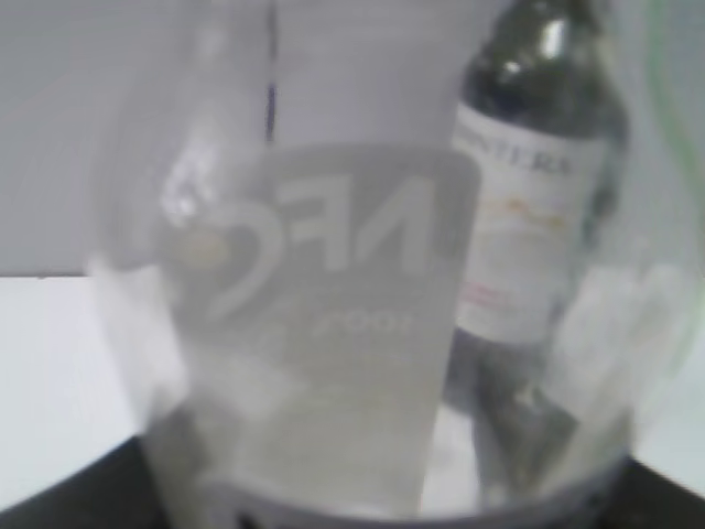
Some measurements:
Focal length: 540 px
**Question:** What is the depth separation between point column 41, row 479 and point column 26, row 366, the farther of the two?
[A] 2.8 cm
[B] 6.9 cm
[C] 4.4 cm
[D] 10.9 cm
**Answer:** [C] 4.4 cm

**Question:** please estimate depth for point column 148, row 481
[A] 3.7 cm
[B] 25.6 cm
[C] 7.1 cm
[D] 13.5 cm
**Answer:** [C] 7.1 cm

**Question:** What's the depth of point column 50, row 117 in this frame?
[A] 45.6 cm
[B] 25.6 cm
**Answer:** [B] 25.6 cm

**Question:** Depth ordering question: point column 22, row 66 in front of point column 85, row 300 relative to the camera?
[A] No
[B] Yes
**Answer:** [B] Yes

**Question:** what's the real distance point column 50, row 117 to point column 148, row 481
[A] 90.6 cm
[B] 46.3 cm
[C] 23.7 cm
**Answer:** [C] 23.7 cm

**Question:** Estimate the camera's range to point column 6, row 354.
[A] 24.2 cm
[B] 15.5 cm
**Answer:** [A] 24.2 cm

